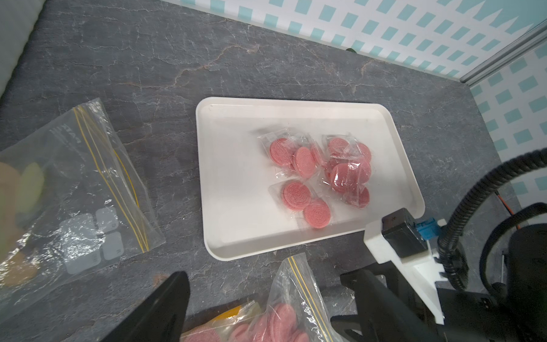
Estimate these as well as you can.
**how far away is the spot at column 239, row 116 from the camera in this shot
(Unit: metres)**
approx. 0.339 m

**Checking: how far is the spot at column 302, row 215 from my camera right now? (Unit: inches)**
approx. 12.7 in

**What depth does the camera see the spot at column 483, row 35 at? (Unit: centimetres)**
approx. 53.9 cm

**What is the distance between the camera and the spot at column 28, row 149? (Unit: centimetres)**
approx. 23.5 cm

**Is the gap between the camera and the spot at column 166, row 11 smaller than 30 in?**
yes

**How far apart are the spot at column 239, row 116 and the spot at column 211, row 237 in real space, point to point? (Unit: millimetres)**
approx. 184 mm

